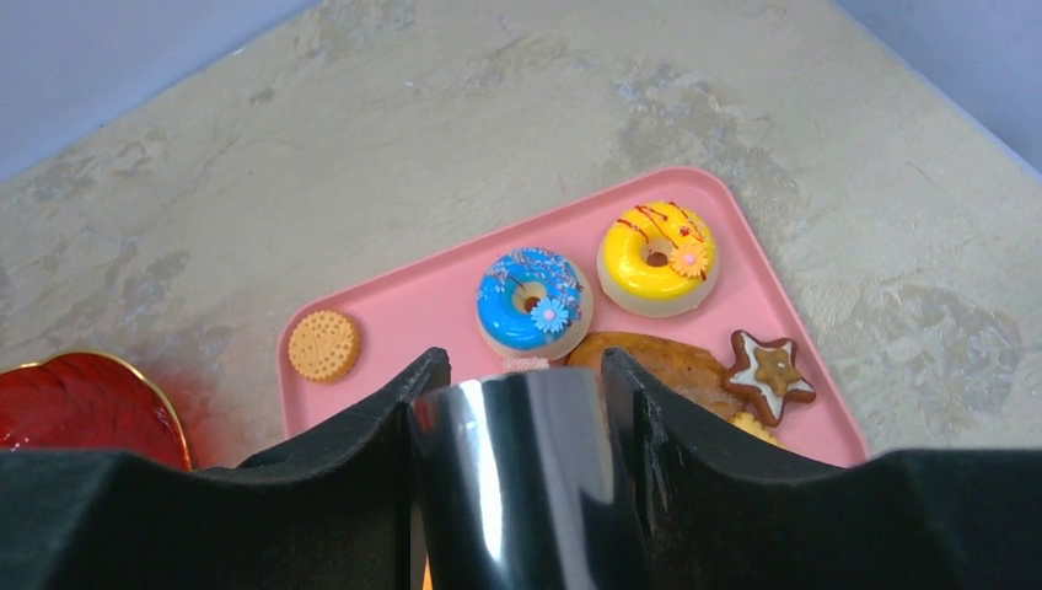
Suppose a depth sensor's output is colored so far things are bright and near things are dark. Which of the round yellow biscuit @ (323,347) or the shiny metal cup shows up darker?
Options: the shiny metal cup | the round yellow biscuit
the shiny metal cup
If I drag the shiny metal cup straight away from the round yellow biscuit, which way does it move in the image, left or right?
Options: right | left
right
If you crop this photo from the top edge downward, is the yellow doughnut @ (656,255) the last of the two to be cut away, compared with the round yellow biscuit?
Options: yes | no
no
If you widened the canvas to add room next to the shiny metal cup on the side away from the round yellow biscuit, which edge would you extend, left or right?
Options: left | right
right
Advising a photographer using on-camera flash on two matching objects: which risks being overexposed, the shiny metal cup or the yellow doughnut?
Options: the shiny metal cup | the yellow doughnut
the shiny metal cup
